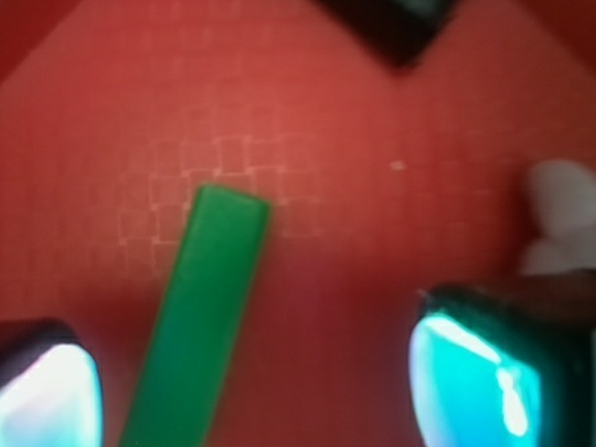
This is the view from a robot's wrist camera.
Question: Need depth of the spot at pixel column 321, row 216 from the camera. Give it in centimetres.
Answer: 11.9

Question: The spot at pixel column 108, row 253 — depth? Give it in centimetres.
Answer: 11.1

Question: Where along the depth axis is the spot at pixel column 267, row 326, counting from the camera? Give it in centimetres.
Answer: 11.6

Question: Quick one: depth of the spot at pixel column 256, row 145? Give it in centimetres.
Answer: 11.7

